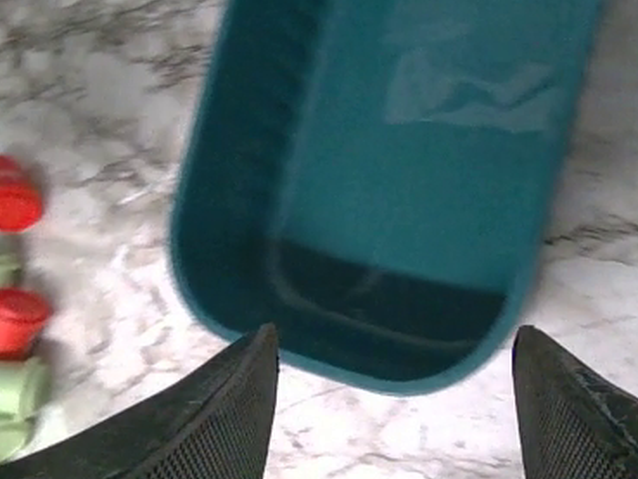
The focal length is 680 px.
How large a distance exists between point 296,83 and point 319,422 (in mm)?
171

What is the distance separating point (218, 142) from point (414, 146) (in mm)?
91

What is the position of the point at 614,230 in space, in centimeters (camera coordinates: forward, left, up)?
(27.7, -12.6, 0.4)

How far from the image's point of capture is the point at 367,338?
1.038 ft

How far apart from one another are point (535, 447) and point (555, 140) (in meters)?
0.139

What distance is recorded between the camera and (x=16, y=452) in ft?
1.392

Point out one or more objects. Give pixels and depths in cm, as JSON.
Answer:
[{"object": "storage basket", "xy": [220, 194], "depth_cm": 32.7}]

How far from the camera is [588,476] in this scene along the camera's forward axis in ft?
0.277

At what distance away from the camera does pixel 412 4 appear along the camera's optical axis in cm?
33.9

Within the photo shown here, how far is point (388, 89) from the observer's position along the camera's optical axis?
1.112ft

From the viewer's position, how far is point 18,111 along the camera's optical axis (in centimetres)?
47.9

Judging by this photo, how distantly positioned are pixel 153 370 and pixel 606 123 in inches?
10.67

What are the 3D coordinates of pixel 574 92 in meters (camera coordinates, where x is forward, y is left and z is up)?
(0.228, -0.089, 0.051)

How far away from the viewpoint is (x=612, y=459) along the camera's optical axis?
75mm

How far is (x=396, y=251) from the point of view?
32.3 cm

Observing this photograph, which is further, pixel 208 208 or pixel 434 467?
pixel 208 208

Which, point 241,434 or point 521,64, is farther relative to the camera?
point 521,64

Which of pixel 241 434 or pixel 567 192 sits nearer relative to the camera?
pixel 241 434
